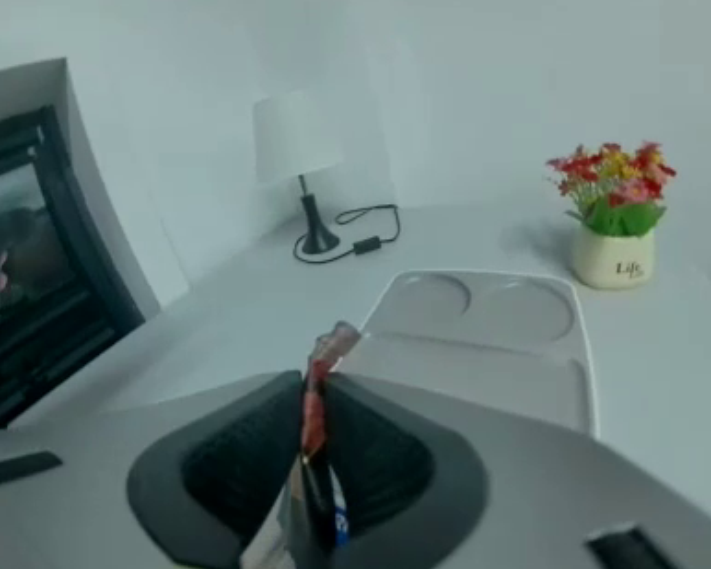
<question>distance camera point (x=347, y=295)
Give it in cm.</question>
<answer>48.8 centimetres.</answer>
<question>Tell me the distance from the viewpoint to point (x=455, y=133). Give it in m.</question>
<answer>Looks like 0.788 metres.</answer>
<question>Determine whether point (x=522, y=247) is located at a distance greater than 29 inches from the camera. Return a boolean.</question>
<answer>False</answer>
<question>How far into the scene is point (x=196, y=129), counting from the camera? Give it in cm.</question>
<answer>Around 58.3 centimetres.</answer>
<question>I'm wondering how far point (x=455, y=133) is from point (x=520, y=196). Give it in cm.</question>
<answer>Roughly 28.5 centimetres in a straight line.</answer>
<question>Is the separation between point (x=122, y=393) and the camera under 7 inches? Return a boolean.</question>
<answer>False</answer>
